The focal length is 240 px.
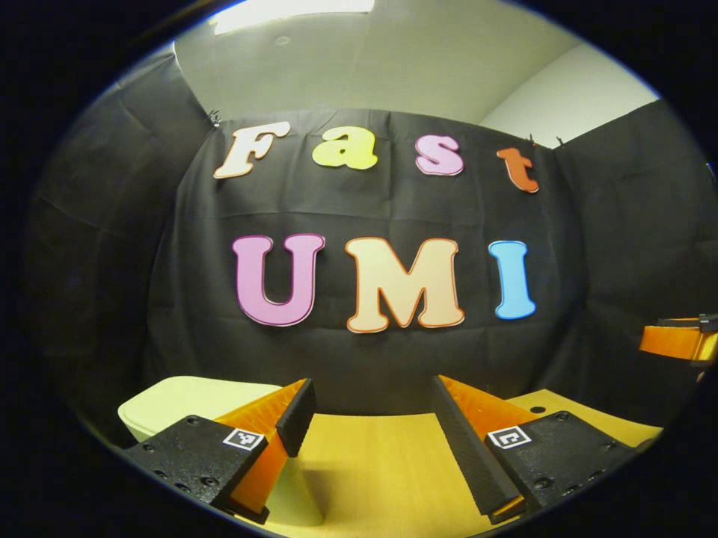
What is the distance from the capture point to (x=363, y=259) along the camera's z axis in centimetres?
66.5

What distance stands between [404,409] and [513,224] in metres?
0.779

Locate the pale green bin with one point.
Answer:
(186, 399)

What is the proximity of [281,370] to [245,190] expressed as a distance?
67.1 cm

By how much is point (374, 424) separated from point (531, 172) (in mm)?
1204

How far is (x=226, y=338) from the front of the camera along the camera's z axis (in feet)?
2.152

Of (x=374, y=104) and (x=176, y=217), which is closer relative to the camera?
(x=176, y=217)

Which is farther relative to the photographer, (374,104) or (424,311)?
(374,104)

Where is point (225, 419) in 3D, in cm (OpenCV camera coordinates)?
(-6.4, 7.8, 7.6)

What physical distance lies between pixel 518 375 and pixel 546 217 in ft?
2.179

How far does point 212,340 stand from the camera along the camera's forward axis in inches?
25.94

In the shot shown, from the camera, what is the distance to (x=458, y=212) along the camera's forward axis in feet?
2.294

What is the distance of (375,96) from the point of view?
1649 millimetres

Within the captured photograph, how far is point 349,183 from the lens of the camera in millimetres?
720

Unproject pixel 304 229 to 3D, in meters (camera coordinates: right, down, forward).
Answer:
(-0.161, -0.133, 0.683)

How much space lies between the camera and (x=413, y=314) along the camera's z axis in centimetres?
64.5

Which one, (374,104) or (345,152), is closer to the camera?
(345,152)

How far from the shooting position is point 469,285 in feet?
2.141
